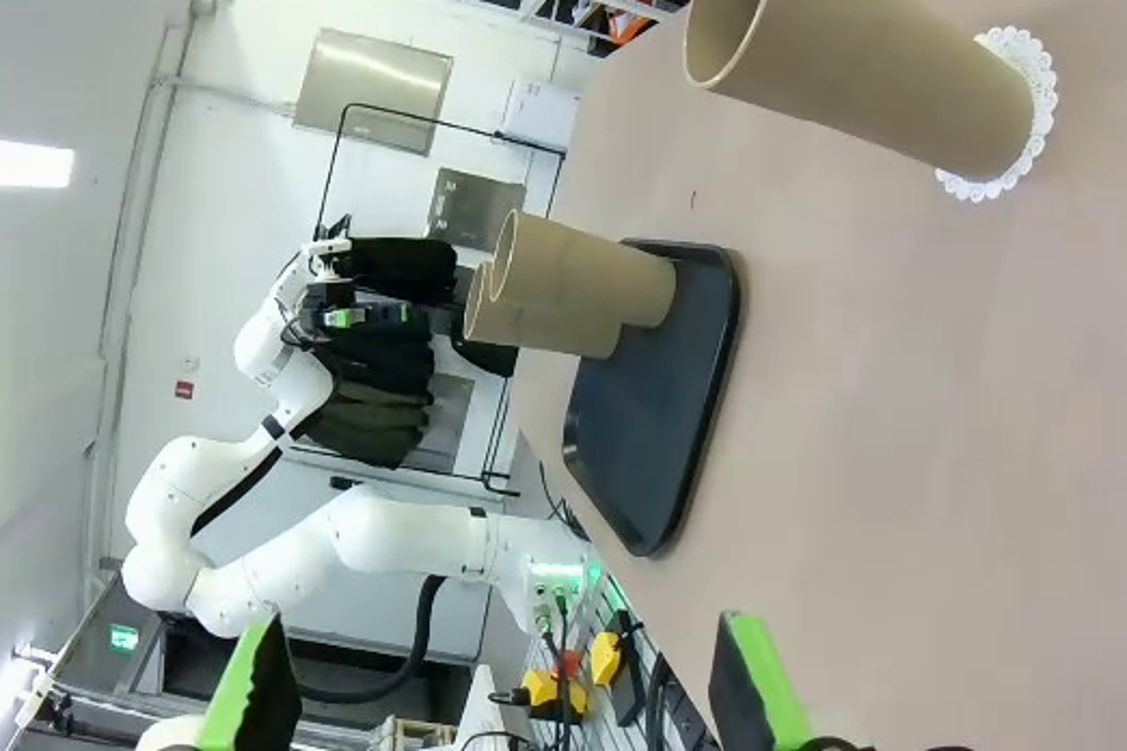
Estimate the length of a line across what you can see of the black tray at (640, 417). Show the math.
Real size ≈ 26.4 cm
Opposite edges: (606, 521), (693, 245)
Apparent size = √((693 − 606)² + (521 − 245)²) = 289 px
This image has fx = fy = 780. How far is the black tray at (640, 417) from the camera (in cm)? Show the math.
Depth = focal length × real size / apparent size = 780 × 26.4 / 289 = 71.3 cm
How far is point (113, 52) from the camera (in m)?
3.081
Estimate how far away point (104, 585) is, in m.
4.467
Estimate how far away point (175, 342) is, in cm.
426.8
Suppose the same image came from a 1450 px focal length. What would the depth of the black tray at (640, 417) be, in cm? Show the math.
Depth = focal length × real size / apparent size = 1450 × 26.4 / 289 = 132.5 cm
